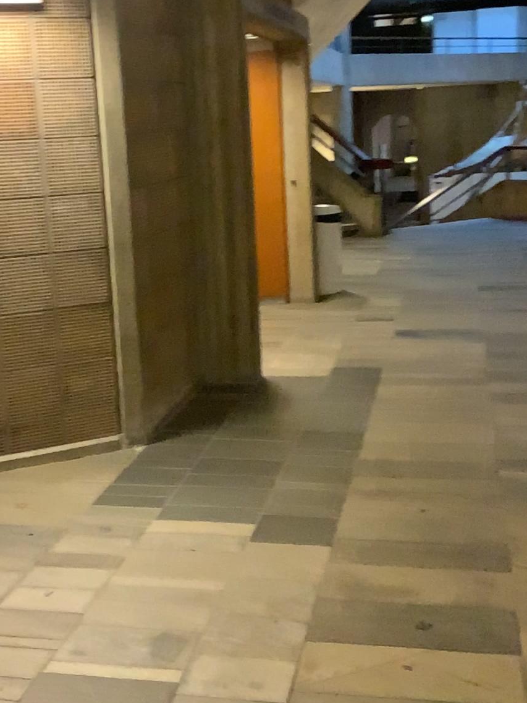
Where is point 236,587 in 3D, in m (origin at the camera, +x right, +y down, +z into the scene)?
(-0.09, 0.75, 3.25)

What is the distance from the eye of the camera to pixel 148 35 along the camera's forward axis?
4.74 metres

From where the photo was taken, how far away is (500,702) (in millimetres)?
2581

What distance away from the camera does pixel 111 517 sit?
3.82 metres

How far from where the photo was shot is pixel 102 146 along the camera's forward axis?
14.1 feet

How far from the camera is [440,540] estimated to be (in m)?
3.52

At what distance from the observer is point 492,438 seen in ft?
14.8

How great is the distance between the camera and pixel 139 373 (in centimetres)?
476

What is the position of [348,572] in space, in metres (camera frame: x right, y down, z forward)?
(0.28, 0.72, 3.31)

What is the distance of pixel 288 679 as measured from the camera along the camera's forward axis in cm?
272

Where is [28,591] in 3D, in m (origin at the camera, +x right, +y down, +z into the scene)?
(-0.76, 0.78, 3.26)

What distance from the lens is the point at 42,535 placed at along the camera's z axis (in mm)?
3682
